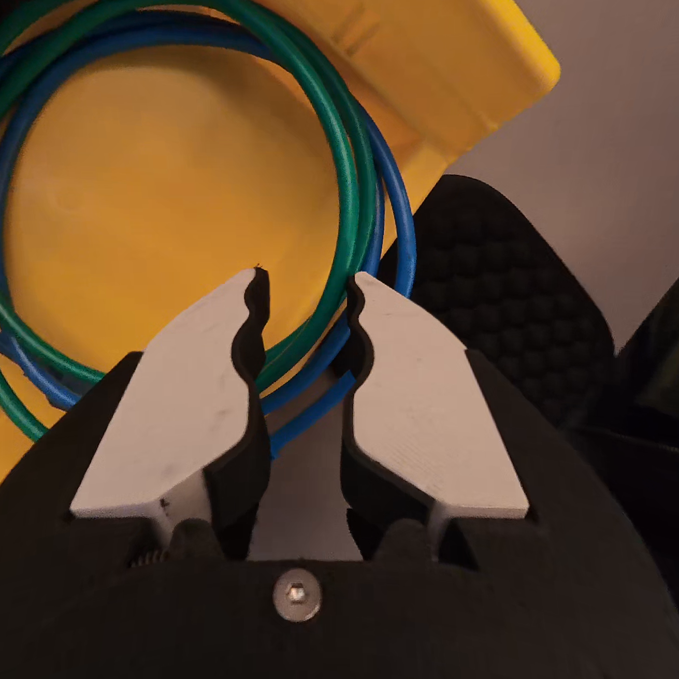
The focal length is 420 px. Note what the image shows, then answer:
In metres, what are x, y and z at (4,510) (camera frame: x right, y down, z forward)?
(-0.051, 0.026, 0.062)

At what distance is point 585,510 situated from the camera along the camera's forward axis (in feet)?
0.22

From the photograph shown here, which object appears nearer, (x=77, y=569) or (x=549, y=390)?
(x=77, y=569)

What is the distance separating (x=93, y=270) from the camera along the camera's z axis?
6.53 inches

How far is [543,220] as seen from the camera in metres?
0.24

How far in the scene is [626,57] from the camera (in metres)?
0.22

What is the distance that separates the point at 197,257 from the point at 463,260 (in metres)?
0.13

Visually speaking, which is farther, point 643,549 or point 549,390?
point 549,390

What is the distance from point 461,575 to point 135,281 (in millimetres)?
166

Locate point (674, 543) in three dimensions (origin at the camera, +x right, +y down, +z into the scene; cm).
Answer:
(34.4, 20.7, 48.1)

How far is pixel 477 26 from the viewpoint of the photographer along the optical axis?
0.315ft

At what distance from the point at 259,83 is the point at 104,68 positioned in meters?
0.06

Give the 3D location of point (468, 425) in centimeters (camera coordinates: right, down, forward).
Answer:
(2.3, 1.5, 7.9)

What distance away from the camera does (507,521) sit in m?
0.07

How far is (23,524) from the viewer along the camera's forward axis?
61 mm

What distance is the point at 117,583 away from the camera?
0.05 meters

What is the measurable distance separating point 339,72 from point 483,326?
0.459 feet

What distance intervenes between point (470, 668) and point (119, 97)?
19.3 centimetres

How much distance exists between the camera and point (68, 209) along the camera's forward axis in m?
0.16

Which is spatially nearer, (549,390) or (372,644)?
(372,644)

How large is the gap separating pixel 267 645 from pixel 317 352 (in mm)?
105
